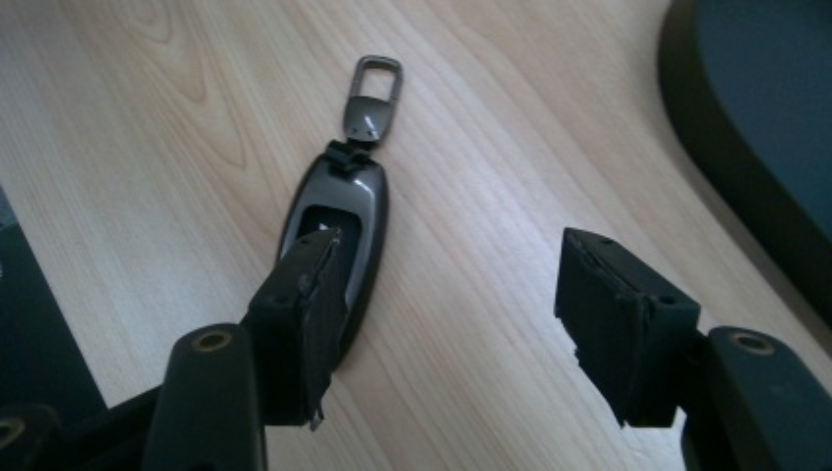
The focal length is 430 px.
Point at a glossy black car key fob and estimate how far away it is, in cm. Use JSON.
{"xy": [342, 191], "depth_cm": 16.7}
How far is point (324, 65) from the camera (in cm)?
19.8
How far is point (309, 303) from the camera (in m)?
0.07
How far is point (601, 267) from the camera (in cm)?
8.0
